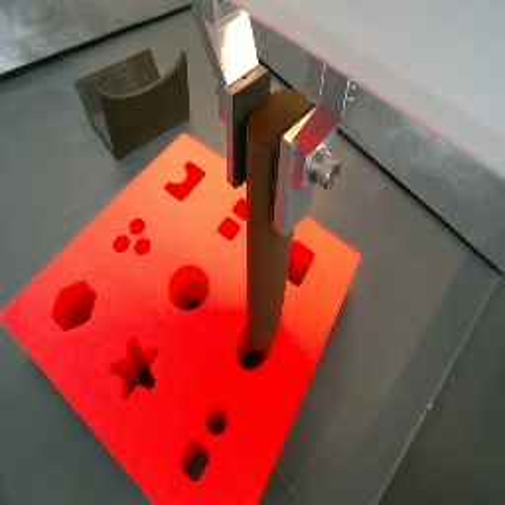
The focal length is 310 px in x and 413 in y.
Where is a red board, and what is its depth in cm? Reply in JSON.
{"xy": [139, 324], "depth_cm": 25.4}
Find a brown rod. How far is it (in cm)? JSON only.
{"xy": [267, 249], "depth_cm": 16.0}
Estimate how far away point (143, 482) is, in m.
0.203
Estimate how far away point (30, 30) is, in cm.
48.4
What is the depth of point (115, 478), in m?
0.246
